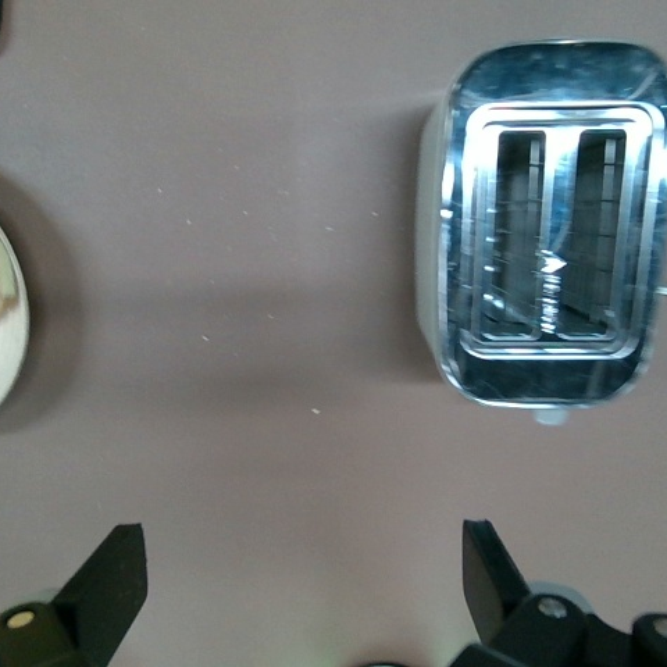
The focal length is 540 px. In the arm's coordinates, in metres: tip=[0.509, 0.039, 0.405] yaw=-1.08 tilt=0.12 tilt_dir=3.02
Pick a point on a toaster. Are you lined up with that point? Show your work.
Toaster: pixel (552, 223)
Where the gripper would land: (351, 310)
Error right in the picture ≈ 0.143 m
Error up in the picture ≈ 0.089 m
Picture right, in the arm's axes = (cos(yaw), sin(yaw)) = (cos(-1.08), sin(-1.08)) = (0.471, -0.882)
Picture up, in the arm's axes = (-sin(yaw), cos(yaw)) = (0.882, 0.471)
Move = error right × picture right + error up × picture up = 0.143 × (0.471, -0.882) + 0.089 × (0.882, 0.471) = (0.146, -0.084) m
Target = tip + move = (0.509, 0.039) + (0.146, -0.084) = (0.655, -0.045) m
Length of the move = √(0.146² + (-0.084)²) = 0.168 m
Lined up (within 0.02 m)? 0.168 ≥ 0.02, so no
